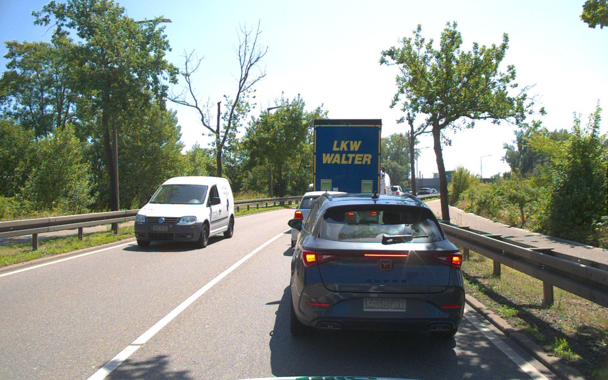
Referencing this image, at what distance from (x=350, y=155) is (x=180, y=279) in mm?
11676

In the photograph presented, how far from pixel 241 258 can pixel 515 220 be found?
11.1 meters

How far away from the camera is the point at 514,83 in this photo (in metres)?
16.8

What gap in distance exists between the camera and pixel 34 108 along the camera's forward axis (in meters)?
40.5

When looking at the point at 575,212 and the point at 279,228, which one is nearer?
the point at 575,212

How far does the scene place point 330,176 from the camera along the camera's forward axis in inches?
767

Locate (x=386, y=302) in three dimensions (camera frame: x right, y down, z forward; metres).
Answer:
(0.69, 0.97, 4.53)

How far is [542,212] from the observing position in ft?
50.5

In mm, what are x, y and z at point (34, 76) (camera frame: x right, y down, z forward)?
(-22818, -8758, 42562)

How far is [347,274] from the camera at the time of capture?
4.48 metres

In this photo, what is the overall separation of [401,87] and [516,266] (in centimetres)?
932

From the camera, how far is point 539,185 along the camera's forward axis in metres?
19.6

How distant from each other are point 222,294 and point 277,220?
53.8 feet

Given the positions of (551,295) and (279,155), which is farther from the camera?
(279,155)

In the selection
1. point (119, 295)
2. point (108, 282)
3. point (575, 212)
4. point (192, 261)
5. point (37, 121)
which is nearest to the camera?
point (119, 295)

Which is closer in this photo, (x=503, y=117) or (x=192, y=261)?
(x=192, y=261)

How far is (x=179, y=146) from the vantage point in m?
30.7

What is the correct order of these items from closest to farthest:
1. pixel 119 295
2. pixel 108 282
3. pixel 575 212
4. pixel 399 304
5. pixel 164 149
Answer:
pixel 399 304 → pixel 119 295 → pixel 108 282 → pixel 575 212 → pixel 164 149

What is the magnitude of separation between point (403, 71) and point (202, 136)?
1394 cm

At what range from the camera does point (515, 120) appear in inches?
569

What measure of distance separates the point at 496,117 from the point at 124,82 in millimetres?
12118

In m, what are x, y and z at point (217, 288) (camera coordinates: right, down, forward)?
(-1.41, 1.48, 7.82)

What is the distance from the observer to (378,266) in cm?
448
